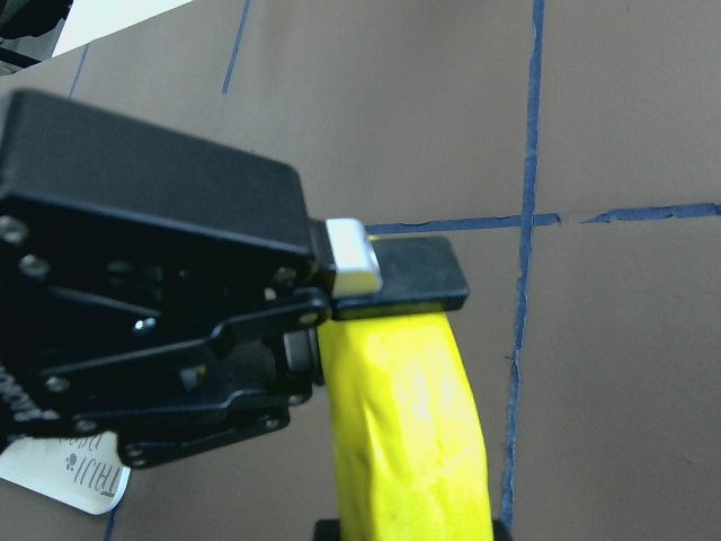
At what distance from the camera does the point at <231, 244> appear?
0.111 m.
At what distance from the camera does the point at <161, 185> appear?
0.106 m.
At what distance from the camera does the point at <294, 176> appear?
0.134 m.
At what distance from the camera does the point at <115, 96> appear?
0.824 m.
